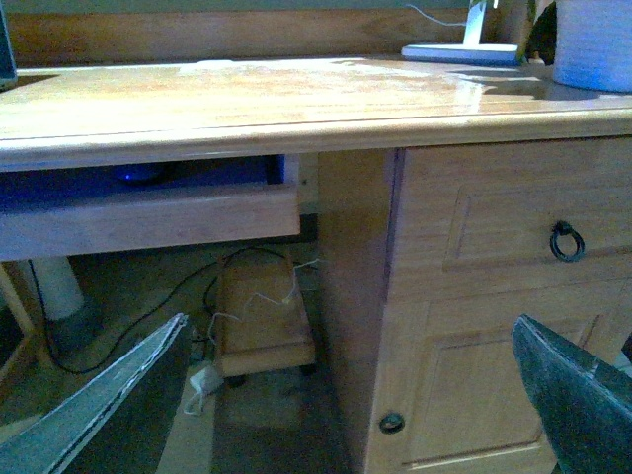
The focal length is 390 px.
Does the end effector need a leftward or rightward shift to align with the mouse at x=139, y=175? In this image, the mouse at x=139, y=175 sits on the gripper's left.
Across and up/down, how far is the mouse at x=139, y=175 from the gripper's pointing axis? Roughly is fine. The in-plane displacement from the gripper axis to the mouse at x=139, y=175 amounts to 0.16m left and 0.05m down.
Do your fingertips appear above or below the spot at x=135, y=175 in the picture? The fingertips appear below the spot at x=135, y=175 in the picture.
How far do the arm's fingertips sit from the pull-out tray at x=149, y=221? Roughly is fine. The gap from the gripper tips to the pull-out tray at x=149, y=221 is around 0.29m.
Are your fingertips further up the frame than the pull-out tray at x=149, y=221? No.
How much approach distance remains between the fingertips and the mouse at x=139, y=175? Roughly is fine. To be level with the mouse at x=139, y=175, the gripper must still advance 0.25m.
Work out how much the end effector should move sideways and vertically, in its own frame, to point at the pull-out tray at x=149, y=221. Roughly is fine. To center the pull-out tray at x=149, y=221 on the tool axis, the gripper moves 0.15m left and 0.09m down.
